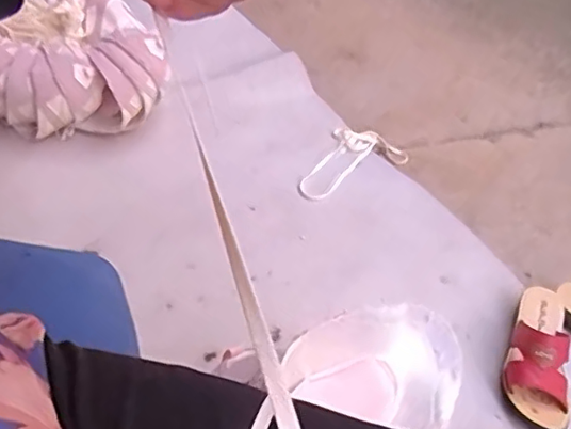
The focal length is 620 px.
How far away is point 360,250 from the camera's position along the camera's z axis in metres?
1.053

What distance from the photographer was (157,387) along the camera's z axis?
37.4 cm

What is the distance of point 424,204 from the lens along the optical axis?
1.127 meters

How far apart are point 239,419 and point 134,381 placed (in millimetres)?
70

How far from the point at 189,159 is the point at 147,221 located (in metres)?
0.176

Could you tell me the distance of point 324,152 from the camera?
1.219 m

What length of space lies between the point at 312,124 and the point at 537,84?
0.572m

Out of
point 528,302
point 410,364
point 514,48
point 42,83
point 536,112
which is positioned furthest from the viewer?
point 514,48

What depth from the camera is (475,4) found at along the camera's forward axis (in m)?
1.666

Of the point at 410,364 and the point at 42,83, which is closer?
the point at 410,364

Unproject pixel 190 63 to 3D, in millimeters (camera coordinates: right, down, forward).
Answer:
(-203, -322, 1342)

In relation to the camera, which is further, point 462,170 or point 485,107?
point 485,107

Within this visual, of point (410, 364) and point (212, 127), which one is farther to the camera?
point (212, 127)

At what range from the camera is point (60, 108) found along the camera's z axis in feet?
3.609

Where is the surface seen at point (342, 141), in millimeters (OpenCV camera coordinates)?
(113, -143, 1226)

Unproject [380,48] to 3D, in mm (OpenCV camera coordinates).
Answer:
(245, -425, 1604)

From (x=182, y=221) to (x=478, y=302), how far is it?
49.7cm

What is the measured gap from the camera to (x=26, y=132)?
1.154 m

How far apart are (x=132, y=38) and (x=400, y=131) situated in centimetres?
55.1

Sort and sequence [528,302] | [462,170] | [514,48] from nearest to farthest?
[528,302] < [462,170] < [514,48]

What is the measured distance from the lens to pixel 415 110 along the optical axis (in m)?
1.381

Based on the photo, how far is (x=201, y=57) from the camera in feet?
4.491

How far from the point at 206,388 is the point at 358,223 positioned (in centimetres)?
73.8
